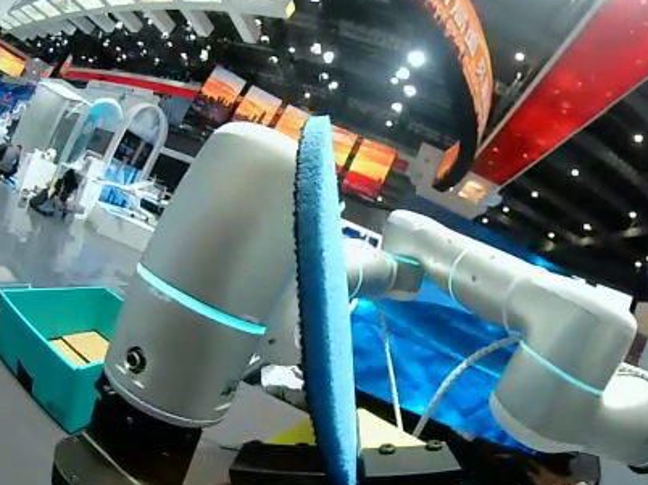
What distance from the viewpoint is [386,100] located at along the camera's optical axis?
6.204m

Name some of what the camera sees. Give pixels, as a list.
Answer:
- insole (328,385)

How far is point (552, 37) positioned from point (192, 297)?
5105 millimetres

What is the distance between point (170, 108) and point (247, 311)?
775.5cm

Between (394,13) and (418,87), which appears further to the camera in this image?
(418,87)

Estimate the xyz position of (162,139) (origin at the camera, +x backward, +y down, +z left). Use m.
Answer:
(-5.562, -1.943, 2.967)

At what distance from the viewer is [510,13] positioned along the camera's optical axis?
3228 mm

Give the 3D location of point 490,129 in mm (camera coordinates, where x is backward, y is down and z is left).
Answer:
(-5357, -2109, -2890)

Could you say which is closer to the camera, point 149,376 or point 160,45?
point 149,376

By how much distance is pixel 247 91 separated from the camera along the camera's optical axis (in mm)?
6654

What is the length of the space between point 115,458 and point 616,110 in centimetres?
614.0

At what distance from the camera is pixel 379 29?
4.521m

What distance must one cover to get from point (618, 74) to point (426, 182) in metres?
4.516

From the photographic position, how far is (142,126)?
520.5 centimetres

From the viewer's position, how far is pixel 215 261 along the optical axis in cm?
17.7

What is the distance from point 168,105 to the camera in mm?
6519

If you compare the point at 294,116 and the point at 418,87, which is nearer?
the point at 418,87

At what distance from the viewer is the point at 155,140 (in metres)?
5.607
